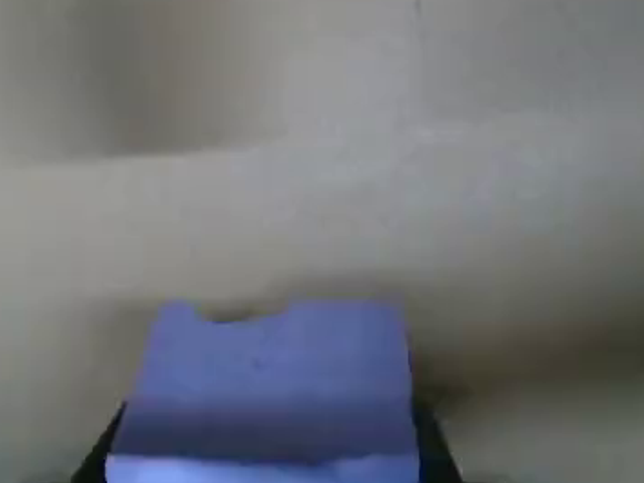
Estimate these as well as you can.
what depth is point (216, 278) at
I need it in centimetres.
30.6 cm

Work out how far point (537, 296) is from the camera's viewpoint. I need it in centimetres.
33.5 cm

Of the two, point (378, 22) and point (6, 423), which is closest to the camera?
Point (378, 22)

How far is point (519, 109) from me, looking through this camera (centimetres)?
29.1 cm

need distance point (378, 22) to point (6, 423)
I need it in centimetres.
24.1 cm

